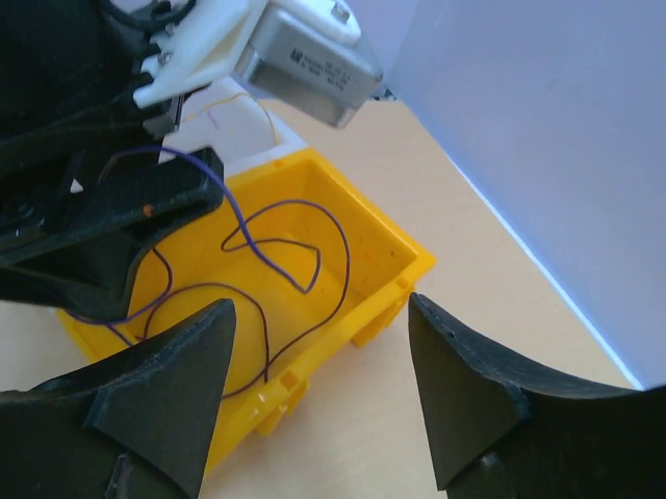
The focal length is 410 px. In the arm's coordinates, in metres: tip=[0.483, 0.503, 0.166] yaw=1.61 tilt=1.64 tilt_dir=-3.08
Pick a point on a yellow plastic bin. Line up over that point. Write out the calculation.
Yellow plastic bin: at (389, 260)
Spot straight below the gripper: (285, 378)
Error right in the picture ≈ 0.059 m
Error up in the picture ≈ 0.088 m
Picture right, in the arm's axes = (cos(yaw), sin(yaw)) = (cos(1.61), sin(1.61)) = (-0.039, 0.999)
Picture up, in the arm's axes = (-sin(yaw), cos(yaw)) = (-0.999, -0.039)
Move = error right × picture right + error up × picture up = 0.059 × (-0.039, 0.999) + 0.088 × (-0.999, -0.039) = (-0.090, 0.056) m
Goal = tip + move = (0.483, 0.503) + (-0.090, 0.056) = (0.393, 0.559) m
Distance to move = √((-0.090)² + 0.056²) = 0.106 m
Lined up before the move (within 0.02 m)? 0.106 ≥ 0.02, so no
